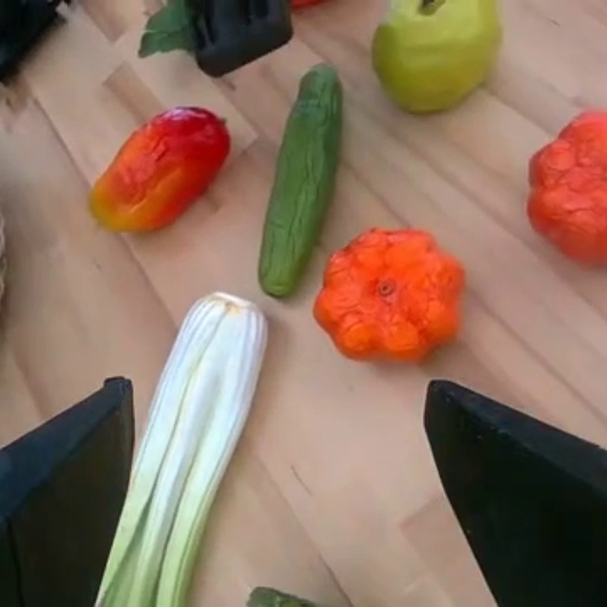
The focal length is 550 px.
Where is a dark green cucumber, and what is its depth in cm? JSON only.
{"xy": [302, 174], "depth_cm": 34.9}
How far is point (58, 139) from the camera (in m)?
0.515
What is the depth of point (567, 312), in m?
0.286
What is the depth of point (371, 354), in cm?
28.8
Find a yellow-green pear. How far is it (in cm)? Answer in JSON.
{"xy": [434, 49], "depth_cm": 30.3}
